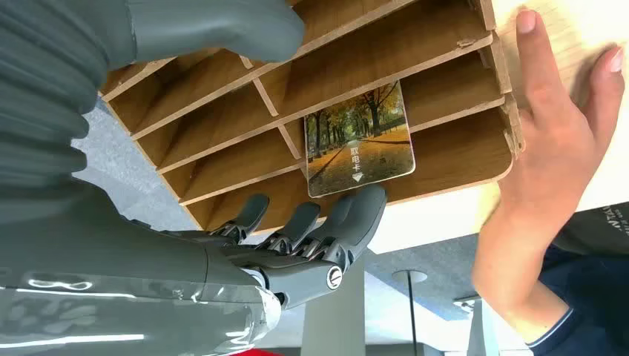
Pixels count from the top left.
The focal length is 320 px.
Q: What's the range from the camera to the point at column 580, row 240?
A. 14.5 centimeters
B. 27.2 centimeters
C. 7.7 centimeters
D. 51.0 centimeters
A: D. 51.0 centimeters
